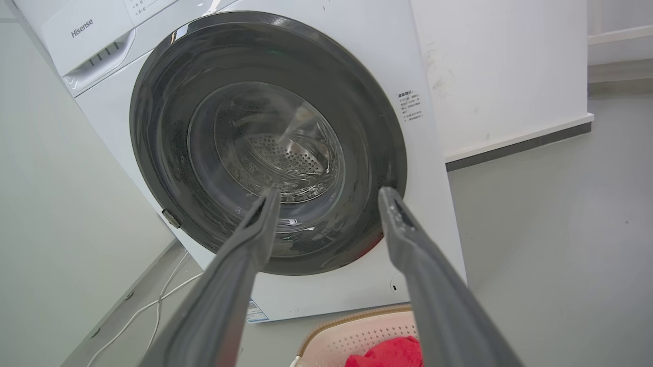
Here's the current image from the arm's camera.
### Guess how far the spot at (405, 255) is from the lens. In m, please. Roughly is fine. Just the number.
0.09

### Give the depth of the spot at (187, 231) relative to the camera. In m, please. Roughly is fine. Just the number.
0.54

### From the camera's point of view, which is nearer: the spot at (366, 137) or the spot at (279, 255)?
spot at (366, 137)

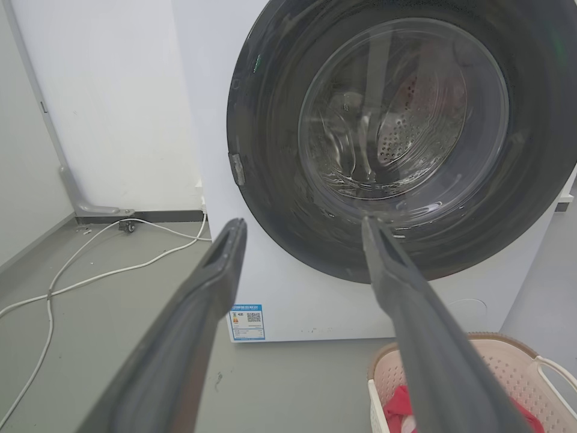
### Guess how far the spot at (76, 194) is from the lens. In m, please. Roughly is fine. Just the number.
1.20

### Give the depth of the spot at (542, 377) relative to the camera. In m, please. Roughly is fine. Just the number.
0.45

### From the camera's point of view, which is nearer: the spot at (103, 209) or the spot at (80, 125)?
spot at (80, 125)

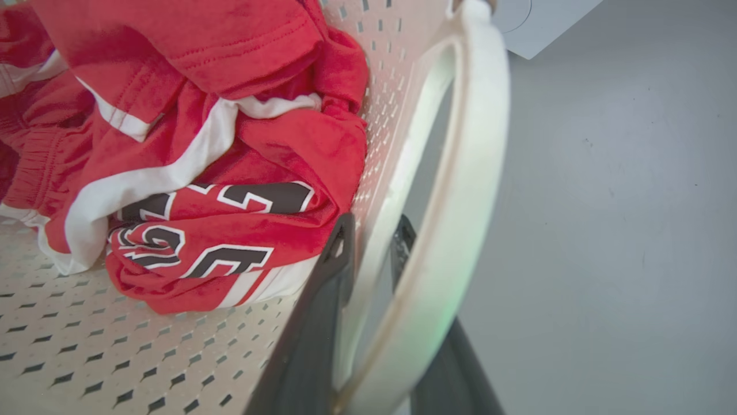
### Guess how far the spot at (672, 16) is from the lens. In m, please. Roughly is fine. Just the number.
0.54

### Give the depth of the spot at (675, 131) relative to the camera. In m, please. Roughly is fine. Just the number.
0.49

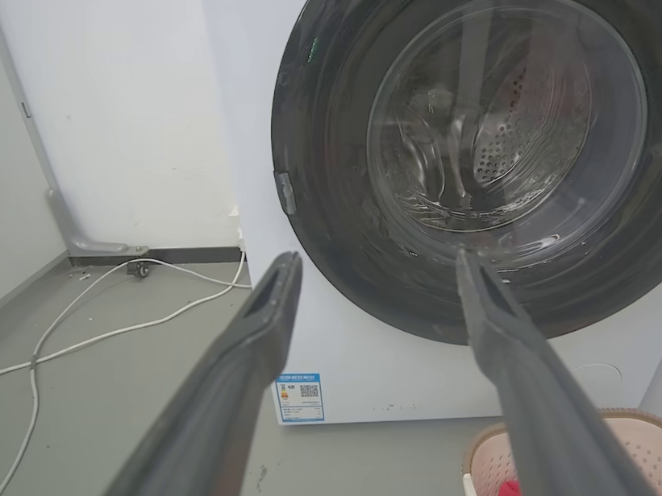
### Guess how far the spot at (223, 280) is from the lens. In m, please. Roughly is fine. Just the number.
1.22

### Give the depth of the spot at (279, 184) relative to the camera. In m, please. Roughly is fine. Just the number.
0.43

